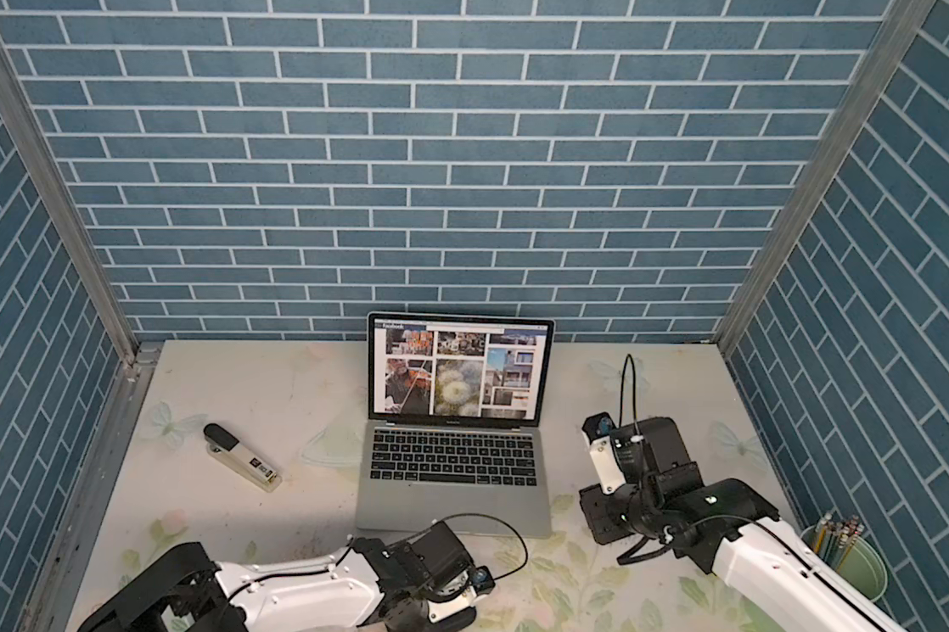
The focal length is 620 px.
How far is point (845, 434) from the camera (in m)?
0.944
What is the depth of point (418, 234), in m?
1.069
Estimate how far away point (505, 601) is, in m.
0.904
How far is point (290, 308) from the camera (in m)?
1.198
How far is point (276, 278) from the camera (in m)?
1.149
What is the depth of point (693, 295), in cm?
118.5
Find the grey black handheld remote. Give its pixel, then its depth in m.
(221, 444), 1.023 m
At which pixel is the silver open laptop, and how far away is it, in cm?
(485, 377), 104.7 cm
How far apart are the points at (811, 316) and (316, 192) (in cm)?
82.7
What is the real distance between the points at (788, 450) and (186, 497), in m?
1.026
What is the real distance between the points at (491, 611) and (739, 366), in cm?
73.5
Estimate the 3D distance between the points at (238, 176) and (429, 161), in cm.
30.2
